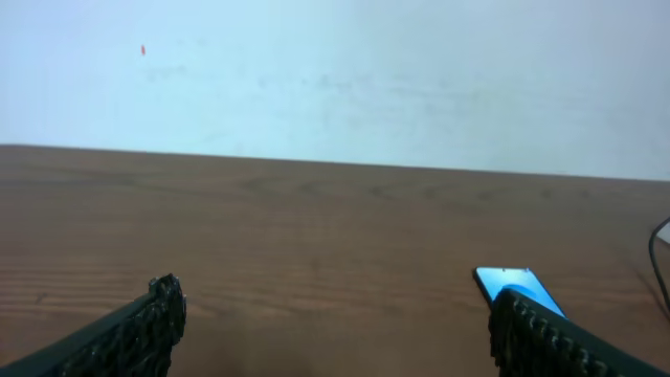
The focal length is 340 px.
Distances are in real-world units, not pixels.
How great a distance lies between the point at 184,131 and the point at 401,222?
40.5cm

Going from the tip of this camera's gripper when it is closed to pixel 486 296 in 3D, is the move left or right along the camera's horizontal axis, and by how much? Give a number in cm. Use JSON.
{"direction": "right", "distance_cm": 16.7}

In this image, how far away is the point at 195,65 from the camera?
55.1 centimetres

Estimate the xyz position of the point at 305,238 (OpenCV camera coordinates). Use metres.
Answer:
(-0.041, 0.063, 0.436)

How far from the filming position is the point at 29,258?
0.353 meters

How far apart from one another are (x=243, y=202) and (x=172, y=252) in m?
0.129

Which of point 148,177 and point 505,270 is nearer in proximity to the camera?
point 505,270

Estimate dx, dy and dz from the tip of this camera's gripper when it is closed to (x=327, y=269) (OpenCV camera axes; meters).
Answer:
(-0.011, 0.058, 0.295)

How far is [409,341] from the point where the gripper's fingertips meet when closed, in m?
0.258

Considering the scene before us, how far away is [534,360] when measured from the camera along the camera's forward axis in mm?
81

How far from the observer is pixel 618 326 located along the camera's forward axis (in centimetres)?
36.3

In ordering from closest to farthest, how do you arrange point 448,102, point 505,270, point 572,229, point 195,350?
point 195,350 → point 505,270 → point 572,229 → point 448,102

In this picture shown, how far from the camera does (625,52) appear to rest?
2.001 ft

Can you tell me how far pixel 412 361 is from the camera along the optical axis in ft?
0.987

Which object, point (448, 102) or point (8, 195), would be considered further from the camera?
point (448, 102)

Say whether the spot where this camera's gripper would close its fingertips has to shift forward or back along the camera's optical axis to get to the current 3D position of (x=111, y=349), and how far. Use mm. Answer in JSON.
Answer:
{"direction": "back", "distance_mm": 24}

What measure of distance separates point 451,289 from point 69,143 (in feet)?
2.167

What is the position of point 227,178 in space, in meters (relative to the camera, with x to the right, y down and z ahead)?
(-0.176, -0.017, 0.548)

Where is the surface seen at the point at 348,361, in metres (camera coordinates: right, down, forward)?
(0.009, 0.150, 0.294)

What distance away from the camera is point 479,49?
1.900 feet

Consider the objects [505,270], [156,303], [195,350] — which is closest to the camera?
[156,303]

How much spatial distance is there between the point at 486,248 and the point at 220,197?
15.03 inches

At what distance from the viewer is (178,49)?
540 mm

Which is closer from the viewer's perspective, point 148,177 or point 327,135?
point 148,177

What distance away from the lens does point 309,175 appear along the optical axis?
0.591 m

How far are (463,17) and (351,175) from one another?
320 millimetres

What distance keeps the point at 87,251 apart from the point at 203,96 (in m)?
0.307
